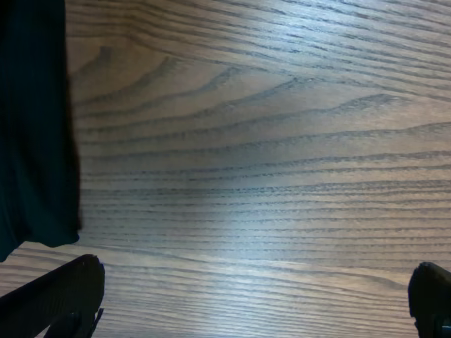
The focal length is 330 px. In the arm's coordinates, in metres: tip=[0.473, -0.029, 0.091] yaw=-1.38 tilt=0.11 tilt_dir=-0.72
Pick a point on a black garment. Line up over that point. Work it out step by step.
Black garment: pixel (8, 171)
Spot straight below the gripper: (242, 155)
Offset right in the image ~ -0.111 m
Offset up in the image ~ 0.004 m
Image right, in the arm's axes = (cos(yaw), sin(yaw)) = (cos(-1.38), sin(-1.38)) = (0.190, -0.982)
Image up, in the arm's axes = (-sin(yaw), cos(yaw)) = (0.982, 0.190)
Move = offset right * image right + offset up * image up = -0.111 * (0.190, -0.982) + 0.004 * (0.982, 0.190) = (-0.017, 0.110) m
New position = tip + move = (0.473, -0.029) + (-0.017, 0.110) = (0.456, 0.081) m
Length of the move = sqrt((-0.017)**2 + 0.110**2) = 0.111 m
Already lined up (within 0.02 m)? 0.111 >= 0.02, so no
